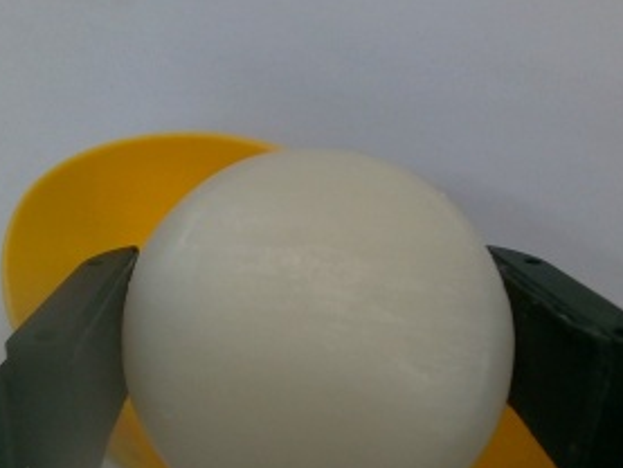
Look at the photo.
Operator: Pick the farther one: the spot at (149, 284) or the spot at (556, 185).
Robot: spot at (556, 185)
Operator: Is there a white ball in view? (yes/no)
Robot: Yes
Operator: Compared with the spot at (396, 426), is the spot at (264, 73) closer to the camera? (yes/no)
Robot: No
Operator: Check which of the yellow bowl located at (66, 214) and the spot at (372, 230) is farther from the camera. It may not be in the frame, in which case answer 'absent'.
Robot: yellow bowl located at (66, 214)
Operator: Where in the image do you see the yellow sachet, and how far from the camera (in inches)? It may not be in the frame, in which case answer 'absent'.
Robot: absent
